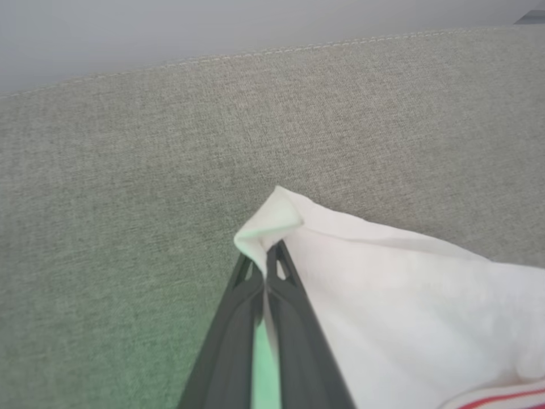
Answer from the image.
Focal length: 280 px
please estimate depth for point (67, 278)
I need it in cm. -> 11.9 cm or so.
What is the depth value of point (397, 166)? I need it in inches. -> The camera is 6.2 in from point (397, 166).
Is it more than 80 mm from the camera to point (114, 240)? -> Yes.
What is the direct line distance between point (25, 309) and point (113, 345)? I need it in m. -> About 0.041 m apart.
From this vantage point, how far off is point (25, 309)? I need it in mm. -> Maybe 114 mm.
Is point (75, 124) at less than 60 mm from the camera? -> No.
